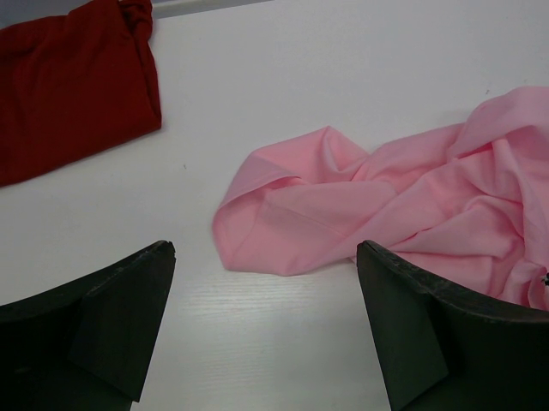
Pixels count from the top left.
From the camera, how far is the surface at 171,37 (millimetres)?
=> Seen from the camera, the surface at 171,37 lies at a depth of 469 mm.
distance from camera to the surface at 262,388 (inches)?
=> Measured from the camera, the surface at 262,388 is 12.6 in away.
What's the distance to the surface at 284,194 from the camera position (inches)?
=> In this image, the depth of the surface at 284,194 is roughly 13.4 in.
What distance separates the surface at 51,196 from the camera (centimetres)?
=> In this image, the depth of the surface at 51,196 is roughly 41.4 cm.
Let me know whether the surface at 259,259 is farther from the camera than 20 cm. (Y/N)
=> Y
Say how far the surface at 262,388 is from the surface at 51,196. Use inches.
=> The estimated distance from the surface at 51,196 to the surface at 262,388 is 13.4 in.
